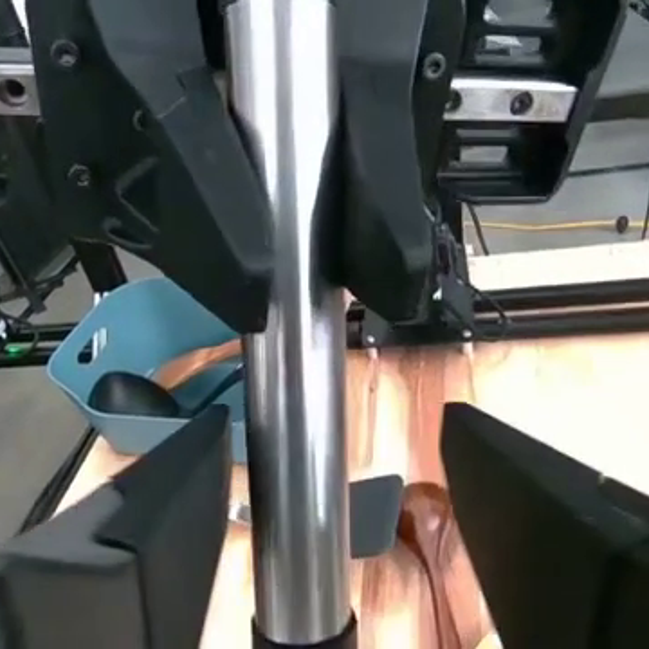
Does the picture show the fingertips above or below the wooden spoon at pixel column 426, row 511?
above
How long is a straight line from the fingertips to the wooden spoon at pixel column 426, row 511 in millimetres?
412
